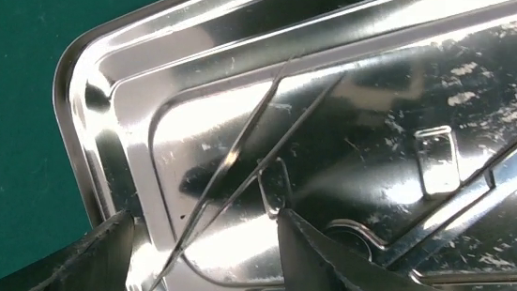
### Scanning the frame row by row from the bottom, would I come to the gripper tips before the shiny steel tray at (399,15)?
yes

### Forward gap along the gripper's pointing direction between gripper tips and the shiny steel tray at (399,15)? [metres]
0.035

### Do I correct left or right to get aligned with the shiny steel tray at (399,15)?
right

